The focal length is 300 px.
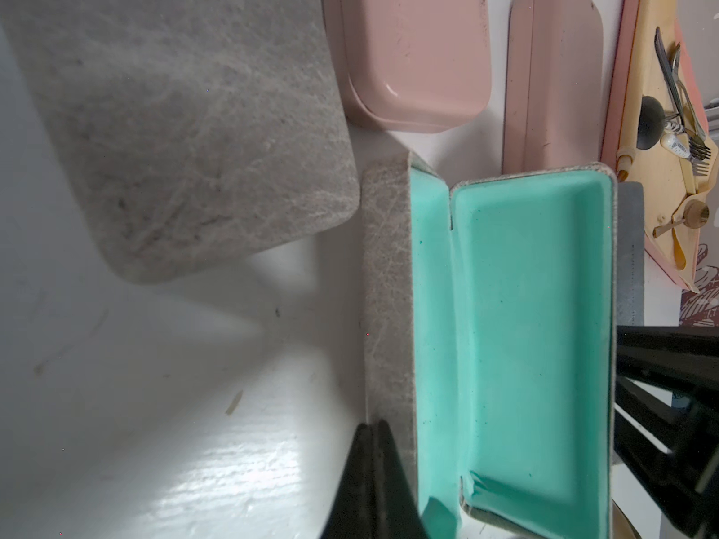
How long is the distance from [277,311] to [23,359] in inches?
2.54

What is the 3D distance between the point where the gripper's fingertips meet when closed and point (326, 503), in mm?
57

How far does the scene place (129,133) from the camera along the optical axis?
6.2 cm

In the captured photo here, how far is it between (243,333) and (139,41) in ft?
0.261

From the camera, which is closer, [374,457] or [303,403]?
[374,457]

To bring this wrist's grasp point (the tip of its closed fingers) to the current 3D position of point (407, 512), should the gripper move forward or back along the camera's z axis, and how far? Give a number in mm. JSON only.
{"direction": "back", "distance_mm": 33}

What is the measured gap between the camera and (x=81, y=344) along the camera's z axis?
0.086 m

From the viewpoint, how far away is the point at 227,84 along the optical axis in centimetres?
7.0

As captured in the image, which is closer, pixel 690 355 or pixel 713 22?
pixel 690 355

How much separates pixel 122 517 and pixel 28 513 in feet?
0.070

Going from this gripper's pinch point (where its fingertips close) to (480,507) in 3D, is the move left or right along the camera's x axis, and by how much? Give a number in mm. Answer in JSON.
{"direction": "right", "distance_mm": 47}

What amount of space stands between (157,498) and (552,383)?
144 mm

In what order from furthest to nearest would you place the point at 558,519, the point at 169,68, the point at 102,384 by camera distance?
the point at 558,519 → the point at 102,384 → the point at 169,68

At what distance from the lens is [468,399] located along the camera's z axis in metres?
0.131

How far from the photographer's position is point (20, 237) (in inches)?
3.08

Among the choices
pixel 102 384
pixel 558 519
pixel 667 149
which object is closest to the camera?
pixel 102 384

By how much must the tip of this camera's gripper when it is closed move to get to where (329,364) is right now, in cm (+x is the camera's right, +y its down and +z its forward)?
(-1.6, -1.2, 3.1)

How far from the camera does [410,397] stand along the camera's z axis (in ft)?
0.304

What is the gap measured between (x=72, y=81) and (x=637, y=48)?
40.5 centimetres

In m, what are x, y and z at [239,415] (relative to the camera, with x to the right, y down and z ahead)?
(-0.042, 0.048, 0.109)

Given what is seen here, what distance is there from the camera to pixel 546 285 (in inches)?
4.59

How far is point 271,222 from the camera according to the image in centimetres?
7.8

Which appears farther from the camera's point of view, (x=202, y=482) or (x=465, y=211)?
(x=465, y=211)

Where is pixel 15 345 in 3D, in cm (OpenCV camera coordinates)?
(-8.6, 1.8, 7.9)

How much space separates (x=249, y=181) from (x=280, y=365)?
68 mm

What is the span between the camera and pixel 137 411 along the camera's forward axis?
0.307 ft

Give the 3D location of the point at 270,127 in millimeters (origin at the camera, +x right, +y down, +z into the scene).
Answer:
(-22, -33, 76)
